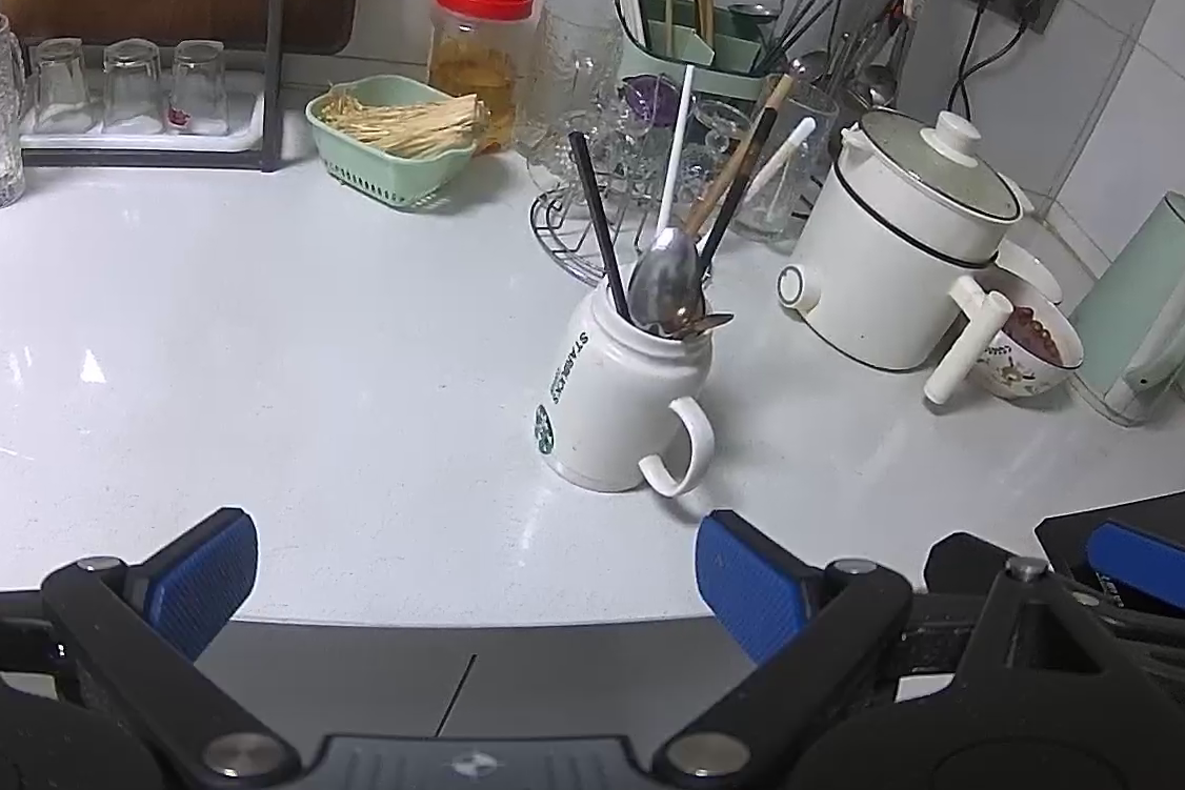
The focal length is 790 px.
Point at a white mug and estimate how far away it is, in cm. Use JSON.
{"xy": [623, 391], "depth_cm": 43.0}
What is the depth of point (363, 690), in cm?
41.9
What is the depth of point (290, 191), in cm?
66.1
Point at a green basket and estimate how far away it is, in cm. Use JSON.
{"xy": [401, 182], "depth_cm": 63.5}
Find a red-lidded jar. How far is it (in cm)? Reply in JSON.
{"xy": [482, 12], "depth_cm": 67.0}
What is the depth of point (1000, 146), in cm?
91.7
